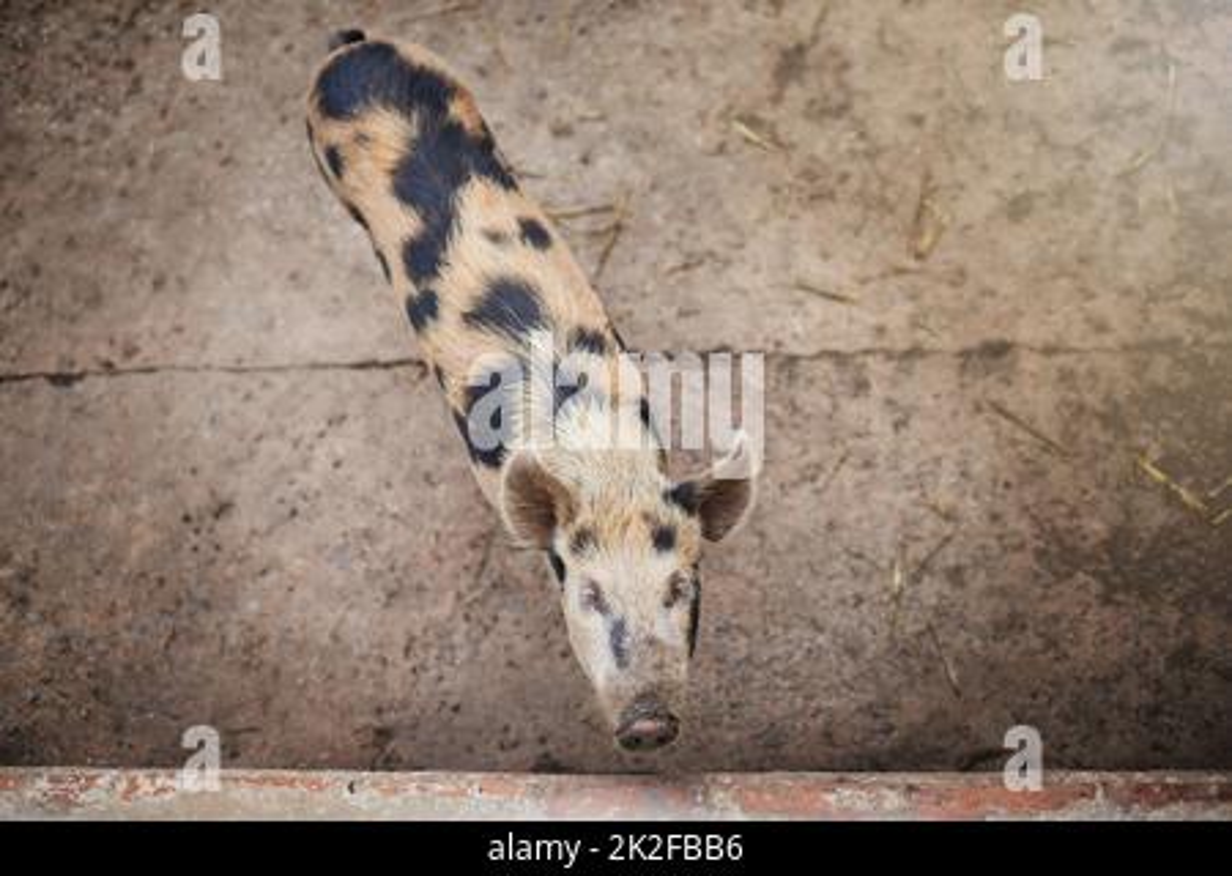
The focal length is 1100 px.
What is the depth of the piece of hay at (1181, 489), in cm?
365.8
